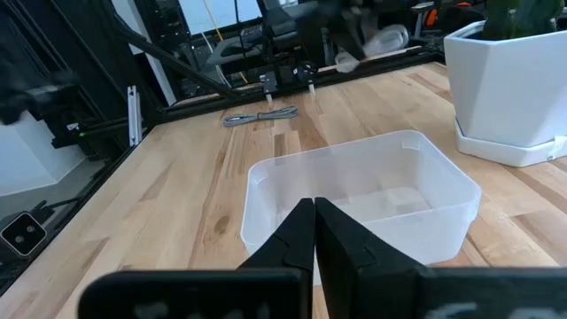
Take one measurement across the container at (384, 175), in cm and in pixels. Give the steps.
Actual size ≈ 20.7 cm
Opposite edges: (247, 187), (479, 200)
Size in pixels = √((479 - 247)² + (200 - 187)²) = 232 px
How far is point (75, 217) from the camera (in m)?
0.443
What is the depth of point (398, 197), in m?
0.330
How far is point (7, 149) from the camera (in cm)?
250.9
